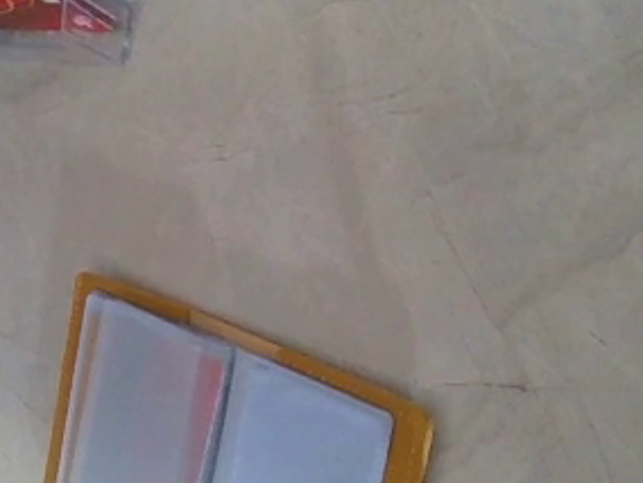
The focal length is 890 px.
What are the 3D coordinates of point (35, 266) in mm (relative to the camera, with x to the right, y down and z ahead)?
(-122, 11, 369)

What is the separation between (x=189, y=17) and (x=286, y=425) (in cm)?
14.8

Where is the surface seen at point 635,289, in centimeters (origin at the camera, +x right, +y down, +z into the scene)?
(7.3, 1.1, 21.5)

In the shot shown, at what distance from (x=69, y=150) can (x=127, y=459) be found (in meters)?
0.129

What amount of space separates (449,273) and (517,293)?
20mm

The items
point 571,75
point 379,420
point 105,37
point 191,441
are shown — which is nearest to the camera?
point 571,75

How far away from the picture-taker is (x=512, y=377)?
233 mm

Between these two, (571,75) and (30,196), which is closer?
(571,75)

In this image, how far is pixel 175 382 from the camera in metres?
0.298

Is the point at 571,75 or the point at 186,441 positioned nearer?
the point at 571,75

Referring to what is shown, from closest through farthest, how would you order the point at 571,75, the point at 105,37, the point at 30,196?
the point at 571,75 < the point at 105,37 < the point at 30,196

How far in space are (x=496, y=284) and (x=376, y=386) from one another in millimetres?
46

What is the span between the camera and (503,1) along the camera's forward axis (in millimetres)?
239

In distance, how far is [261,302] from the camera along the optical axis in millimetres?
287

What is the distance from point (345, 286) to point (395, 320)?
0.020 m

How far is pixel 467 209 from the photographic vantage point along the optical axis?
0.797 ft

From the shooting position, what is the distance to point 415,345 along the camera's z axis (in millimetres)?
251

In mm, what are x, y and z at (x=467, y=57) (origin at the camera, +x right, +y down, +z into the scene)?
(39, -49, 245)

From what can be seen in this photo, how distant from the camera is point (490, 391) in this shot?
237 mm

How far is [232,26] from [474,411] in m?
0.151

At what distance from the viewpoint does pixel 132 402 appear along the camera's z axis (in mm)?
309

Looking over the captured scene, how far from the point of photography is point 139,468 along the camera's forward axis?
0.996 ft
